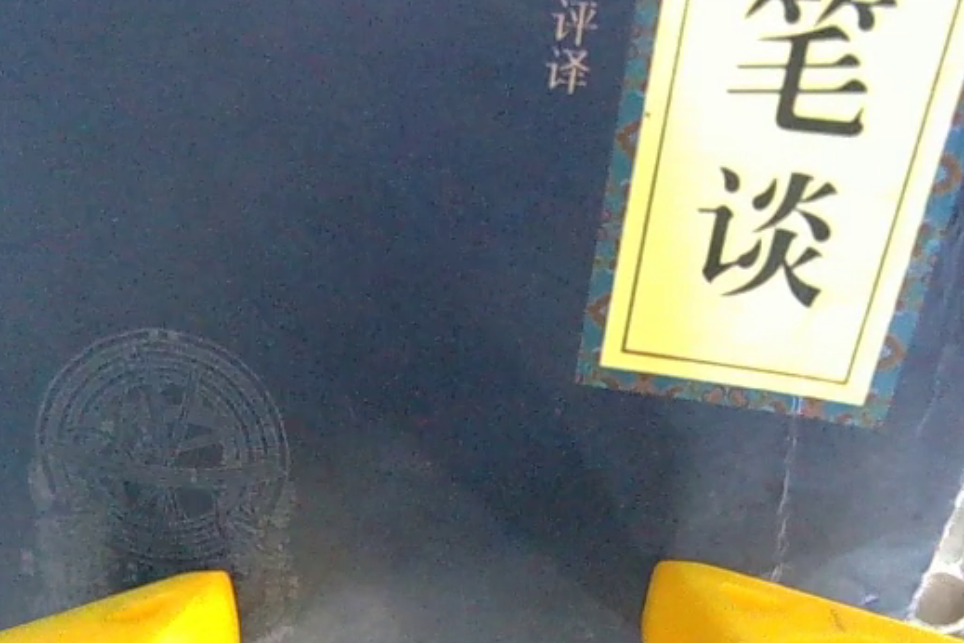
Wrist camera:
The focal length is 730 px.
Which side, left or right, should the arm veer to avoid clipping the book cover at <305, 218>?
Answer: Right
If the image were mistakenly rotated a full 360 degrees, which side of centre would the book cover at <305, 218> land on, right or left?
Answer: Left
